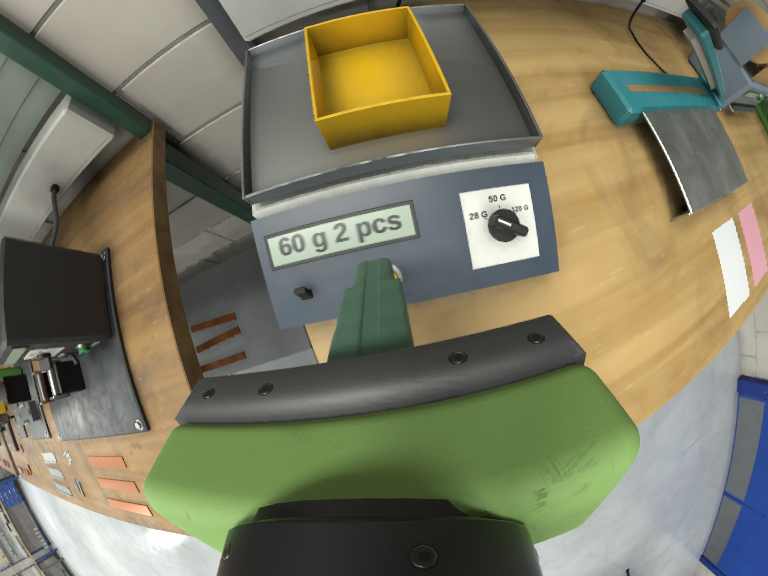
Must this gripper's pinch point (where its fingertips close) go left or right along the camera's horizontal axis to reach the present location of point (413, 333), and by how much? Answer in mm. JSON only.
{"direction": "right", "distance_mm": 35}

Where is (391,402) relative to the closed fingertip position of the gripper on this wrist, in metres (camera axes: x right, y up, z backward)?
(0.006, -0.031, 0.126)

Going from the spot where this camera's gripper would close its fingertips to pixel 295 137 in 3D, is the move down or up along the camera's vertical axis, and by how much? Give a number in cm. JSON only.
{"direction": "up", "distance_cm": 14.0}

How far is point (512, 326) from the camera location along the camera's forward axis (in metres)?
0.073

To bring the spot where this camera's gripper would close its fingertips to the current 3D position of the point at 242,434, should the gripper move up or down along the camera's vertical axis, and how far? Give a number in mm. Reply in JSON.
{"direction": "down", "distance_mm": 40}

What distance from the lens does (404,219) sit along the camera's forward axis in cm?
26.3

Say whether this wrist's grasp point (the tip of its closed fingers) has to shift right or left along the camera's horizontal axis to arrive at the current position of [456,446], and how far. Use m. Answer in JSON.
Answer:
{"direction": "right", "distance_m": 0.017}

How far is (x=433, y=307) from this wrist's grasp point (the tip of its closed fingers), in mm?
136

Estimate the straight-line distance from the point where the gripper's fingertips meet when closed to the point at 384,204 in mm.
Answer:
104

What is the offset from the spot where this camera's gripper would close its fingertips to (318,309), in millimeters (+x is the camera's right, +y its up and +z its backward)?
(-61, -28, -101)

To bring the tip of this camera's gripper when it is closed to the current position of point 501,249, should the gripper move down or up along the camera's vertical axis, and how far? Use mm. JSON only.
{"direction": "up", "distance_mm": 30}

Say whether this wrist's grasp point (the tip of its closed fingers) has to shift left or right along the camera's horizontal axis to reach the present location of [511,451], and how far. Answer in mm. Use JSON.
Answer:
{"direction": "right", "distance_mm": 26}

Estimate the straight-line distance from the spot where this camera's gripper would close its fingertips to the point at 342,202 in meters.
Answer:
0.111

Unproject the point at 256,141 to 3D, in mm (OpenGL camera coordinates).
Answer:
(-131, 150, -257)

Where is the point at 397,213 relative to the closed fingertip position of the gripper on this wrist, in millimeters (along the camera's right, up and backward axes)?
(17, 61, -76)

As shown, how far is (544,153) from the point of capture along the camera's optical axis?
30.4 cm

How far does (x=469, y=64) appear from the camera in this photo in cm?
24.4

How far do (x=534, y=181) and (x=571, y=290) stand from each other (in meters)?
0.134

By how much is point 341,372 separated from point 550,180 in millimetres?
348

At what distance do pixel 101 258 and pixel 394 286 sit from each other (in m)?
0.531
